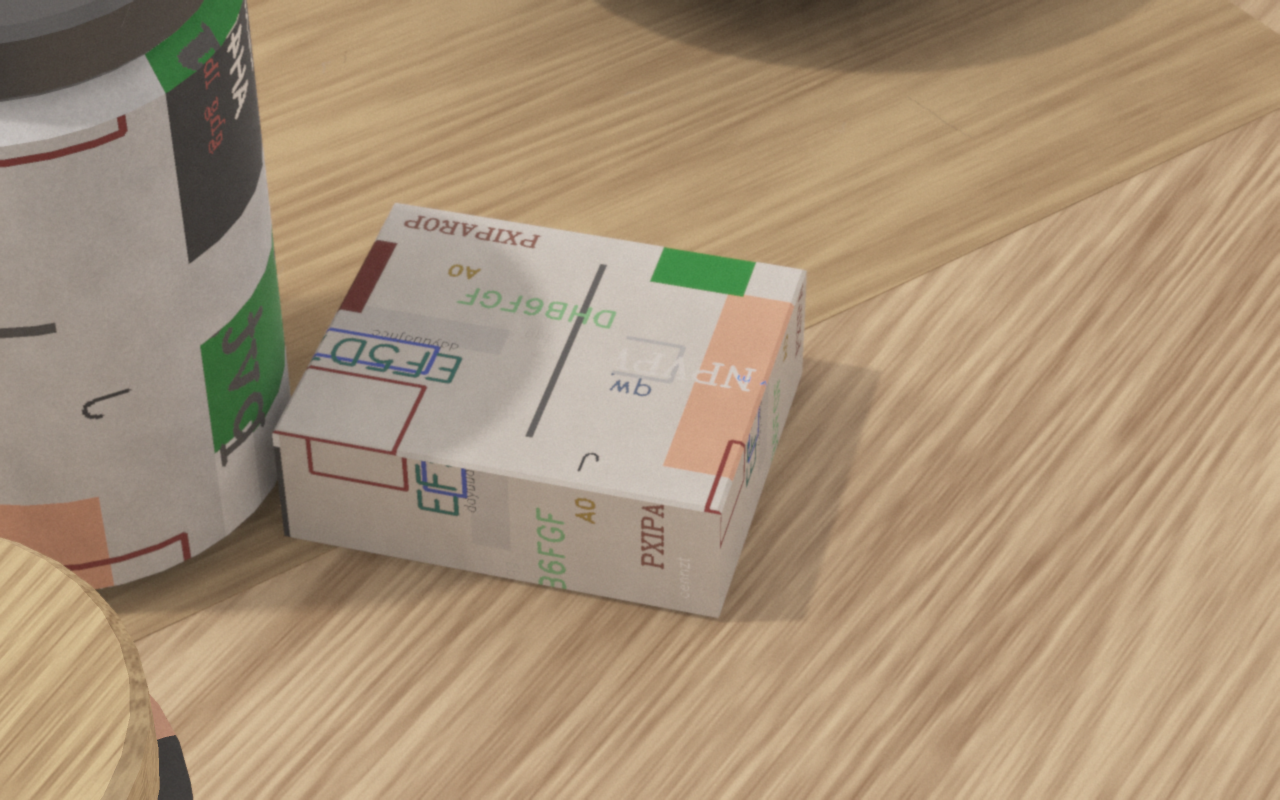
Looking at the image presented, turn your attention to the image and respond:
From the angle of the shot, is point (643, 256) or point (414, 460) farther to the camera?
point (643, 256)

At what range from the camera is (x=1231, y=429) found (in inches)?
23.78

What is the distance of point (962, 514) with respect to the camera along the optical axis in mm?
586

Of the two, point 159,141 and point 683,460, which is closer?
point 159,141

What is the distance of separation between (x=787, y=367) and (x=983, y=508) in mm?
49

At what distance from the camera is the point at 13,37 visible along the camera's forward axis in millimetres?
482

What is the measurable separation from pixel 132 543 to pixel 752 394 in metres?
0.12

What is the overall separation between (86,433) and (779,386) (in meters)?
0.14

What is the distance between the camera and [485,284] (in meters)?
0.59

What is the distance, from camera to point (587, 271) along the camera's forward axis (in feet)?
1.96

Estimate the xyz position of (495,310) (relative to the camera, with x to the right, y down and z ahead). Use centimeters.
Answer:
(-2.9, -1.8, 58.7)

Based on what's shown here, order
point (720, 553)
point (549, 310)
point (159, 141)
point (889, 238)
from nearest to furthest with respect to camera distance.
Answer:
point (159, 141) < point (720, 553) < point (549, 310) < point (889, 238)

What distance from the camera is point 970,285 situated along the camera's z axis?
639 mm

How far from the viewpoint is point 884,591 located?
57.0 centimetres

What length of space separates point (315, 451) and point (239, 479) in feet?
0.06

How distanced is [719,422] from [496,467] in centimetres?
4.4

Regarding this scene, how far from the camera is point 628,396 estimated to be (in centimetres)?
56.8

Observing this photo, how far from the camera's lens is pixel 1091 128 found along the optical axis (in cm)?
68.1

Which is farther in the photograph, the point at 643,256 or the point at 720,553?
the point at 643,256

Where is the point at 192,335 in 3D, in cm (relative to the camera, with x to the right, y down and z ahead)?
(-8.2, -1.2, 53.7)

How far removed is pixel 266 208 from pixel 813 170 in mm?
160

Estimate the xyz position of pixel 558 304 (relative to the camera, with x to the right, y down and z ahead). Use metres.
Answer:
(-0.016, -0.019, 0.589)

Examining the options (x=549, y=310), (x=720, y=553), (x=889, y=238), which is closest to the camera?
(x=720, y=553)
